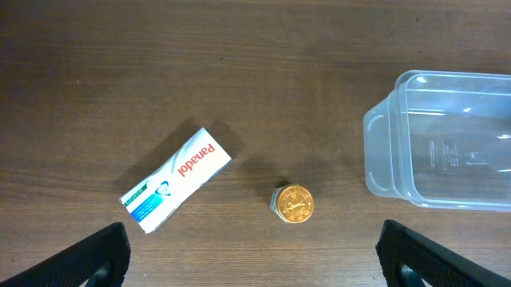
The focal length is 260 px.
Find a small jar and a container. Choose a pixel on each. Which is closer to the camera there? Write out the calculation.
Small jar: at (291, 204), depth ≈ 26.8 cm
Container: at (437, 127), depth ≈ 34.9 cm
Compare the depths: 26.8 < 34.9
Answer: small jar
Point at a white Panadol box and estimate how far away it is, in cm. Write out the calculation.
Position in the image: (155, 198)
Opposite edges: (133, 217), (218, 144)
Size in the image = √((218 − 133)² + (217 − 144)²) = 112 px
True size ≈ 11.9 cm
Distance = focal length × true size / size in the image = 260 × 11.9 / 112 = 27.6 cm
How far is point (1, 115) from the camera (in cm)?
31.7
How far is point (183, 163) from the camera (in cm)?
28.8
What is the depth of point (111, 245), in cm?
8.4
